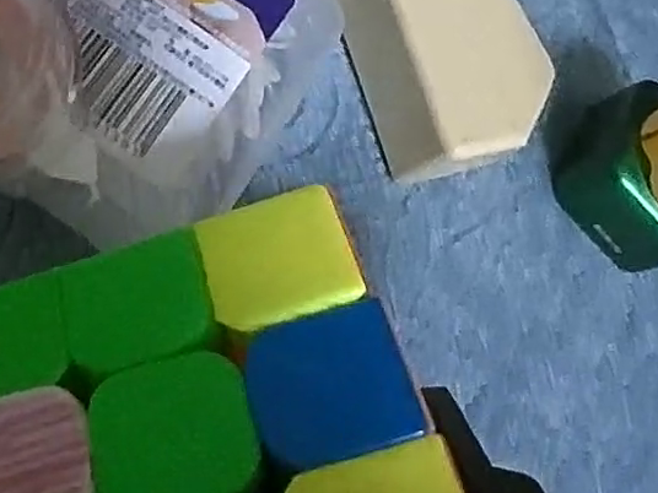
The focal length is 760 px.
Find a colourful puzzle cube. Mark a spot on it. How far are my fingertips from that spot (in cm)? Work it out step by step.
Where the fingertips would meet: pixel (225, 419), depth ≈ 12.9 cm
Colourful puzzle cube: pixel (170, 423), depth ≈ 7.9 cm
Ahead = object depth - fingertip depth = 7.9 - 12.9 = -5.0 cm
Right of the fingertips ≈ -0.6 cm
Down from the fingertips ≈ -1.4 cm
Straight-line distance = √(ahead² + right² + down²) = √((-5.0)² + (-0.6)² + (-1.4)²) = 5.2 cm
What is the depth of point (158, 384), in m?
0.082
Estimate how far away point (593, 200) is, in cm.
16.8
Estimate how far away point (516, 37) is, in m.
0.156
